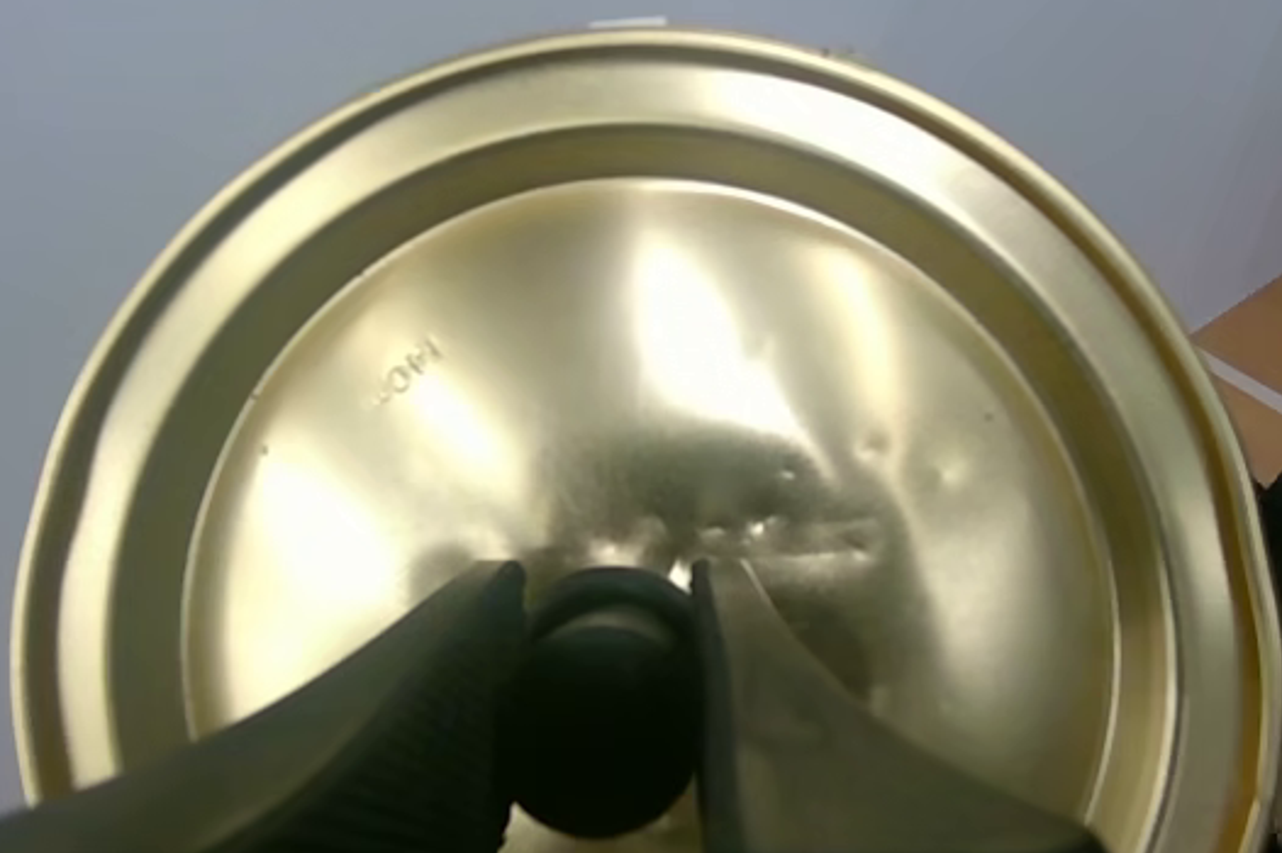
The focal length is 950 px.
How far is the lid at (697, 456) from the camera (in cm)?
13.0
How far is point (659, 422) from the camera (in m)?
0.136
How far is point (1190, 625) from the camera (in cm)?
12.7
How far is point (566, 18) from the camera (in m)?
0.345
